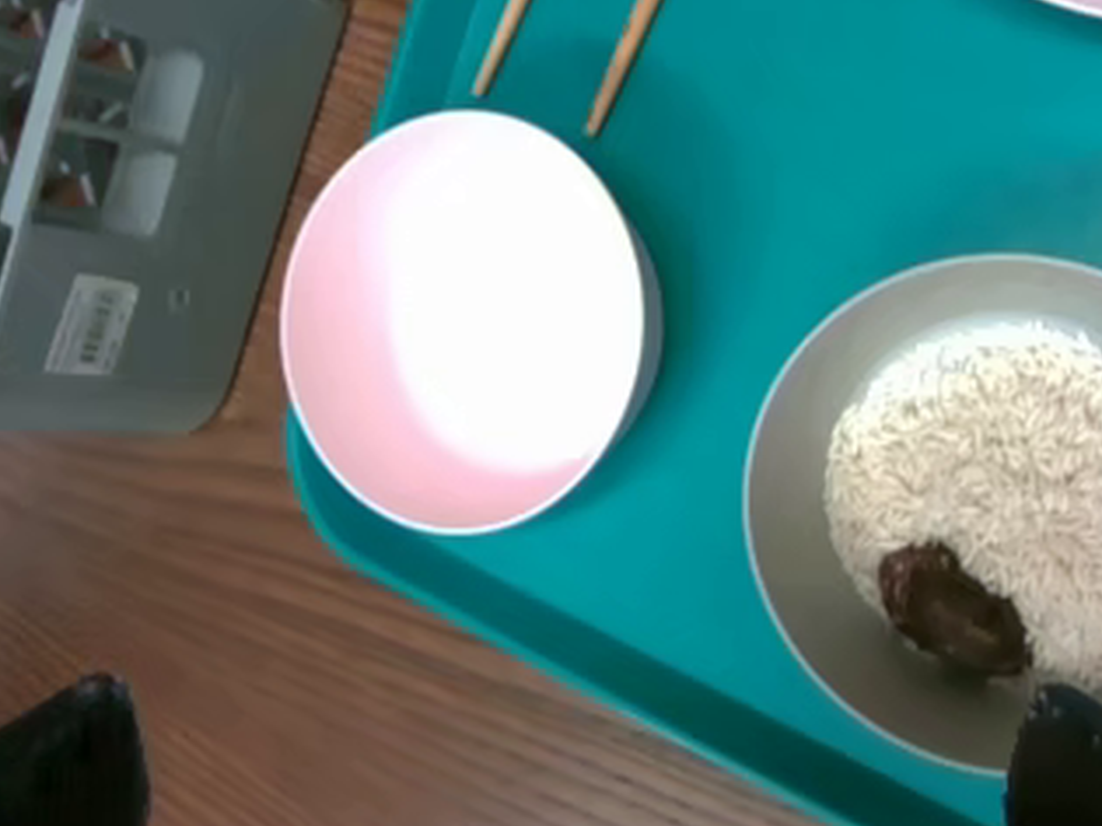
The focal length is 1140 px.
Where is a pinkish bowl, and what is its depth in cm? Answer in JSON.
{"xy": [467, 330], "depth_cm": 36.3}
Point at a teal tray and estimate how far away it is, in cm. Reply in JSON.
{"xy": [879, 120], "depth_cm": 31.9}
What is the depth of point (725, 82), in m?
0.34
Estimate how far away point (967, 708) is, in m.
0.28
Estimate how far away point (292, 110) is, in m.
0.40
